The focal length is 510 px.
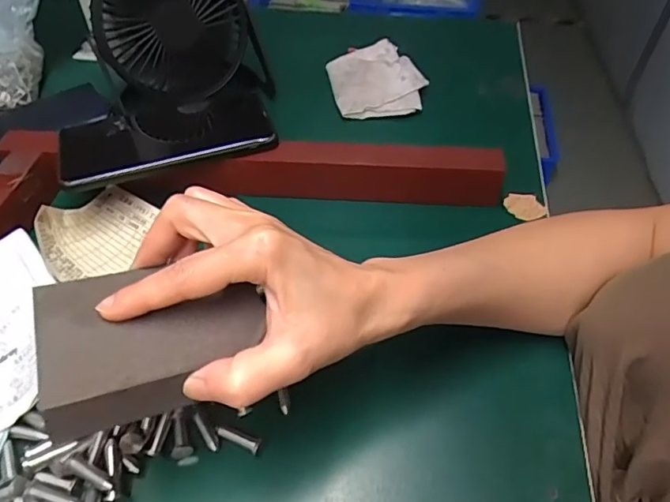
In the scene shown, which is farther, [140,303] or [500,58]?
[500,58]

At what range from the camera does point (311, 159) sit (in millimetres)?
383

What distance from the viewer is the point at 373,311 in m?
0.244

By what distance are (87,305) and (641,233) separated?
298mm

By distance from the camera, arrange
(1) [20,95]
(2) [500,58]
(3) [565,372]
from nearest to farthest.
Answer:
(3) [565,372] → (1) [20,95] → (2) [500,58]

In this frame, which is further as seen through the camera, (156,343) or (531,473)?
(531,473)

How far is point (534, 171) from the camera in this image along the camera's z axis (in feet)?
1.952

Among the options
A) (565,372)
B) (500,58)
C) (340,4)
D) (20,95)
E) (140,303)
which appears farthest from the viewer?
(340,4)

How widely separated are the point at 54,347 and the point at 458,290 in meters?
0.189

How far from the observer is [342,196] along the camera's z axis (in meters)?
0.407

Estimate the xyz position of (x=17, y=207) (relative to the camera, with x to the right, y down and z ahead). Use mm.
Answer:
(-237, -32, 382)

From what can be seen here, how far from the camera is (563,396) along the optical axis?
0.300 m

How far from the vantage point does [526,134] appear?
0.546 meters

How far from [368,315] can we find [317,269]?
34 mm

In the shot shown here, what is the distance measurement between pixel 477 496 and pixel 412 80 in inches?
14.34

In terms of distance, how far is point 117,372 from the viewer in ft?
0.678

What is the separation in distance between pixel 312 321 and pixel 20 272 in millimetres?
210

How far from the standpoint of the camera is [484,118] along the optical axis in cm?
51.4

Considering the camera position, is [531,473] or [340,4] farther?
[340,4]

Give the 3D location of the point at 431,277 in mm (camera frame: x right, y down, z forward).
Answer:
(50, 14, 263)

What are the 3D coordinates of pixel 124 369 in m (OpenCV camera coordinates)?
(-0.086, 0.048, 0.209)

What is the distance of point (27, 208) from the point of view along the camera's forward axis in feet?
1.274

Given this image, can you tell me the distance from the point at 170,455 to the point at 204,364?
3.78 inches
